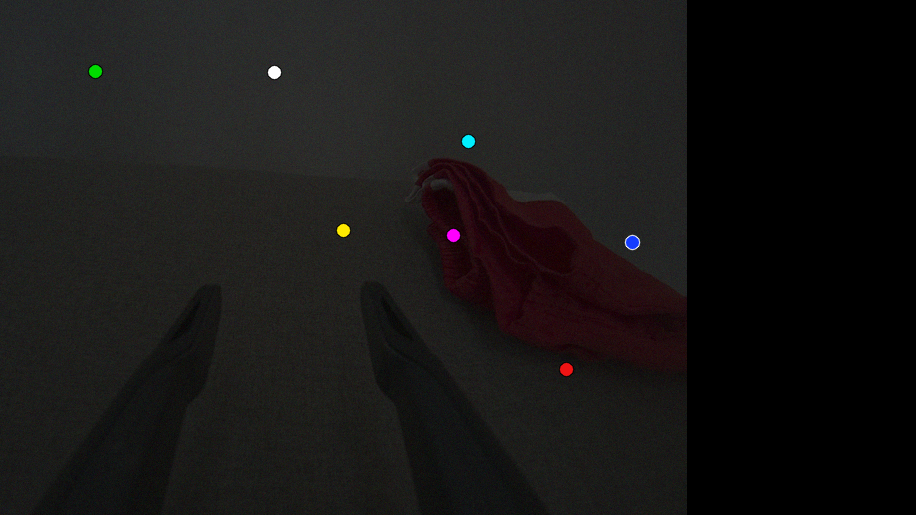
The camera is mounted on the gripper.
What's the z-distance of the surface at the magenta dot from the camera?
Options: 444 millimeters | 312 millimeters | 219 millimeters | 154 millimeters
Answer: 219 millimeters
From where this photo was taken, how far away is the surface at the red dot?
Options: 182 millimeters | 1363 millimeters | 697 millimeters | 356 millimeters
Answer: 182 millimeters
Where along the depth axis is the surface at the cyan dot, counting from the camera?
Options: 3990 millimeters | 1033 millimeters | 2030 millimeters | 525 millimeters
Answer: 525 millimeters
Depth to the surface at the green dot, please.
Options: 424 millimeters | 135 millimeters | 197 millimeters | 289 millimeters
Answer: 424 millimeters
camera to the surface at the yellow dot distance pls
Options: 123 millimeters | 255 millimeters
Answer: 255 millimeters
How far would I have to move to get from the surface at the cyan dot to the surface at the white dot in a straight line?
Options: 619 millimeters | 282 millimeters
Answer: 282 millimeters
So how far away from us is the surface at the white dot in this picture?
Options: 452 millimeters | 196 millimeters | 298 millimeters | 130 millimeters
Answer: 452 millimeters
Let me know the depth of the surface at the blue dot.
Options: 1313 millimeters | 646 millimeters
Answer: 646 millimeters
